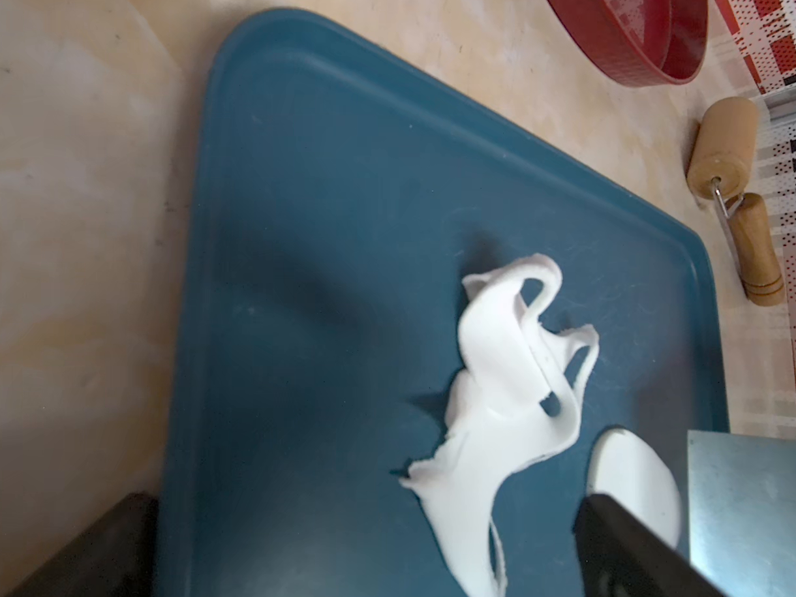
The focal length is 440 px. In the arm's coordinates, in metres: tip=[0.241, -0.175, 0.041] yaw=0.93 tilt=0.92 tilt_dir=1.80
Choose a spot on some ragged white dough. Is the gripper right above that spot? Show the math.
Ragged white dough: pixel (502, 433)
Spot straight below the gripper: (302, 494)
Offset right in the image ≈ 0.078 m
Offset up in the image ≈ 0.008 m
Image right, in the arm's axes = (cos(yaw), sin(yaw)) = (cos(0.93), sin(0.93)) = (0.598, 0.802)
Image up, in the arm's axes = (-sin(yaw), cos(yaw)) = (-0.802, 0.598)
Move = offset right × image right + offset up × image up = 0.078 × (0.598, 0.802) + 0.008 × (-0.802, 0.598) = (0.040, 0.067) m
Goal = tip + move = (0.241, -0.175) + (0.040, 0.067) = (0.281, -0.108) m
Distance to move = √(0.040² + 0.067²) = 0.078 m
Lined up (within 0.02 m)? 0.078 ≥ 0.02, so no
